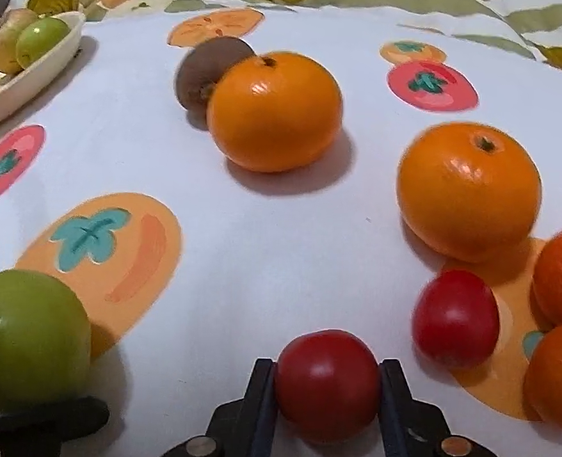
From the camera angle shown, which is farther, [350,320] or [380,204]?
[380,204]

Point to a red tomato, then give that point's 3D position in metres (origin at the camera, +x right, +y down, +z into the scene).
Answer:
(328, 385), at (0.012, 0.041, 0.097)

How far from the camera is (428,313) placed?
0.374 feet

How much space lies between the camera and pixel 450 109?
0.674 feet

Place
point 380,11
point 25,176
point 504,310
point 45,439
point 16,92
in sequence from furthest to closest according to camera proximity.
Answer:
point 380,11 → point 16,92 → point 25,176 → point 504,310 → point 45,439

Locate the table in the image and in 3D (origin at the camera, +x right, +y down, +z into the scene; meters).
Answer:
[259,244], at (-0.009, 0.006, 0.160)

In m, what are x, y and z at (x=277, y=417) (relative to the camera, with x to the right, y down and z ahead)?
(-0.002, 0.055, 0.106)

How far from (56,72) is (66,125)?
0.292 feet

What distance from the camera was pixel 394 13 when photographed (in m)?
0.64

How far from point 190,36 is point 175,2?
2.104ft

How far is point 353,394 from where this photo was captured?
0.10m

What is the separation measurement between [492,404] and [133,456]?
0.12m

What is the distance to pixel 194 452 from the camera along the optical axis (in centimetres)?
7.3

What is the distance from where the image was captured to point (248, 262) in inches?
6.12

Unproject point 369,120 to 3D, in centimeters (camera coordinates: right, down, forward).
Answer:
(4.7, -6.0, 20.3)

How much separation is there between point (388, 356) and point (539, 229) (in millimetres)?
95

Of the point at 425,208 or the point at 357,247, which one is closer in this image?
the point at 425,208

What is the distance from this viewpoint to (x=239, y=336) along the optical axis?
5.37 inches

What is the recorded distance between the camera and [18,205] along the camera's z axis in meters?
0.20
